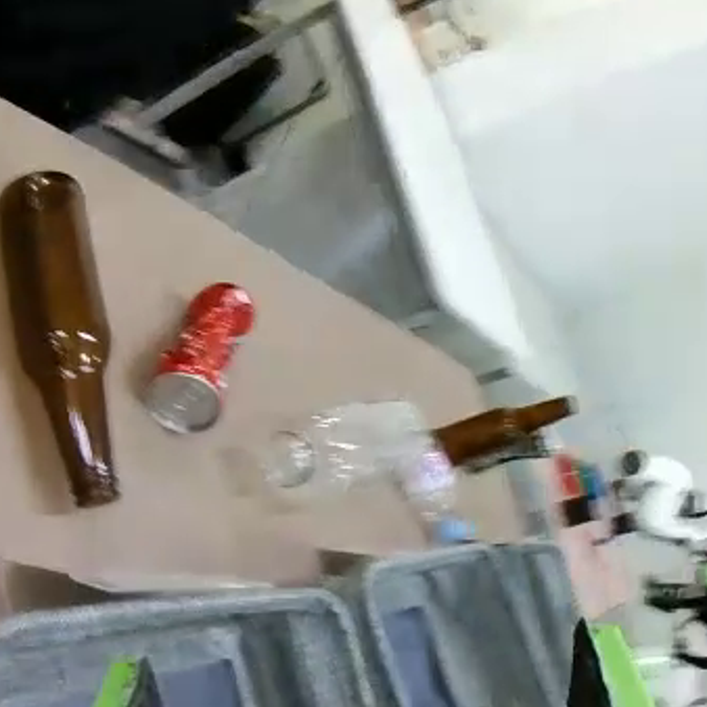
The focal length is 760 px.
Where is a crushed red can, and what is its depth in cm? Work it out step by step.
Position in the image: (201, 356)
Endpoints: (167, 345), (229, 367)
Span in the image = √((229 - 167)² + (367 - 345)²) = 66 px
Actual span ≈ 4.5 cm
Distance = focal length · actual span / span in the image = 760 · 4.5 / 66 = 51.8 cm
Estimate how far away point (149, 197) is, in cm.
57.3
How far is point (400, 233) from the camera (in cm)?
139.2
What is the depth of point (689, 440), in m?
3.313
